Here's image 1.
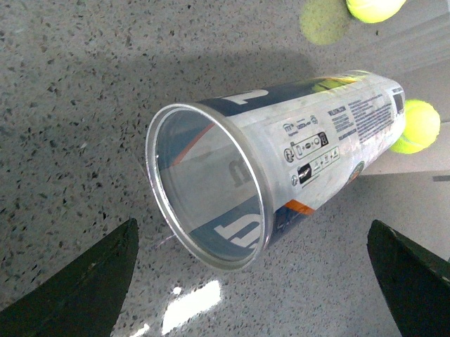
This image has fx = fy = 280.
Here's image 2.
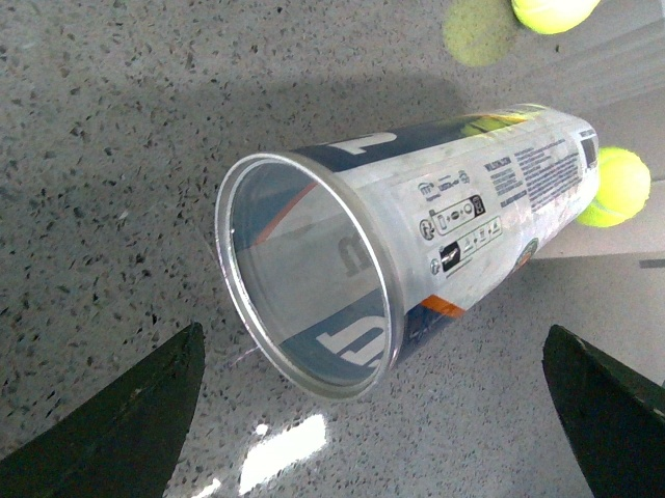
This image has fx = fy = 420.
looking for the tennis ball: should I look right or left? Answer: right
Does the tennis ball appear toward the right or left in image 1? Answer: right
